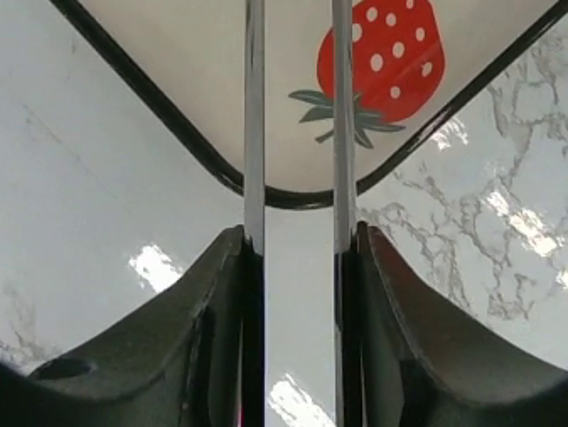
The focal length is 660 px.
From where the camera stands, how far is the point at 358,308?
125 mm

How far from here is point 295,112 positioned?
0.244 meters

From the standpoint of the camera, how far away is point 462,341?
85mm

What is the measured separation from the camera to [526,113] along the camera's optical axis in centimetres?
24.9

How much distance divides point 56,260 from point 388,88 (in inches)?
5.58

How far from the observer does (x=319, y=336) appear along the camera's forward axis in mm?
263

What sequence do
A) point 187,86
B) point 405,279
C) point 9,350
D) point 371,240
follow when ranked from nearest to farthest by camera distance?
point 405,279 < point 371,240 < point 187,86 < point 9,350

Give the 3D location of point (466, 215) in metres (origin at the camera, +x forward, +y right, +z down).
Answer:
(0.255, 0.071, 0.000)

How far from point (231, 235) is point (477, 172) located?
0.144m

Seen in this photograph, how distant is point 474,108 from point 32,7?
0.170 m

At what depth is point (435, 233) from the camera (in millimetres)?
256

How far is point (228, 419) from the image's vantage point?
0.112 m

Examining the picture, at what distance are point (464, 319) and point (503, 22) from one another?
179 millimetres

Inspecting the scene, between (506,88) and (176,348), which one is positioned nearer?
(176,348)

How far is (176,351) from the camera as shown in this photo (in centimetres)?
8.2

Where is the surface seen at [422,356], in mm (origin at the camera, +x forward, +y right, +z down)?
(80, 17, 17)

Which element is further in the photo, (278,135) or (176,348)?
(278,135)

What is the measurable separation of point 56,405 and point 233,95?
0.680 ft

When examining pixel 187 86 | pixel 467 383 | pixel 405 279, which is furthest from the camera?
pixel 187 86

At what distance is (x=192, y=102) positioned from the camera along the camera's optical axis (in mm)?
241

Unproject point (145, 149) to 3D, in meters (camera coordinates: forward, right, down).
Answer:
(0.250, -0.052, -0.024)

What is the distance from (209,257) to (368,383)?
0.038 m

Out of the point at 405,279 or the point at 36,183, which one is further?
the point at 36,183
